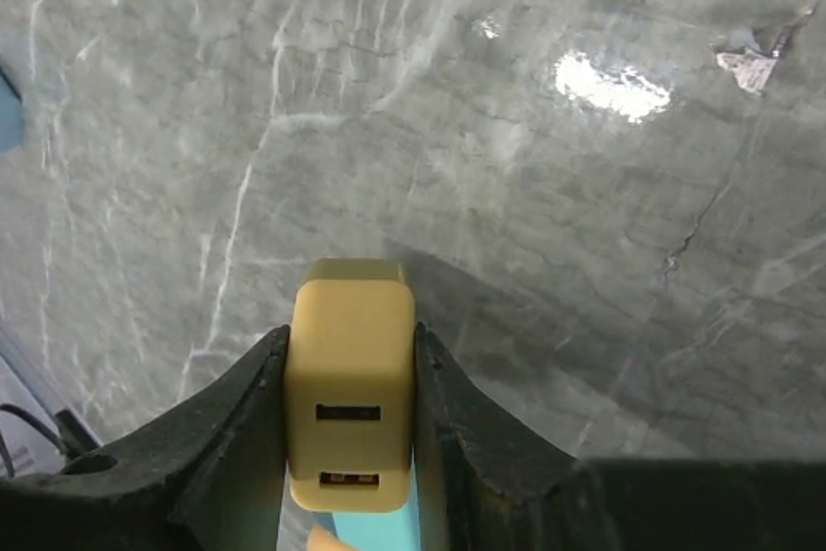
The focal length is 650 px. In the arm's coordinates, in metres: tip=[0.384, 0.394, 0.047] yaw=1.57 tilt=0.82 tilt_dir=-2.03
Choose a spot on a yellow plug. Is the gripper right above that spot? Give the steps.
Yellow plug: at (350, 364)
Going straight down, the gripper lands at: (432, 292)
Gap right in the picture ≈ 0.016 m (as if seen from straight overhead; perspective puts the point's pixel left of the landing spot)
Gap up in the picture ≈ 0.012 m (as if seen from straight overhead; perspective puts the point's pixel below the landing spot)
Picture right, in the arm's axes = (cos(yaw), sin(yaw)) = (cos(1.57), sin(1.57)) = (0.001, 1.000)
Picture up, in the arm's axes = (-sin(yaw), cos(yaw)) = (-1.000, 0.001)
Move = gap right * picture right + gap up * picture up = 0.016 * (0.001, 1.000) + 0.012 * (-1.000, 0.001) = (-0.012, 0.016) m
Target = tip + move = (0.384, 0.394) + (-0.012, 0.016) = (0.372, 0.410) m
Length of the move = sqrt((-0.012)^2 + 0.016^2) = 0.02000 m
Lined up (within 0.02 m)? 0.02000 >= 0.02, so no
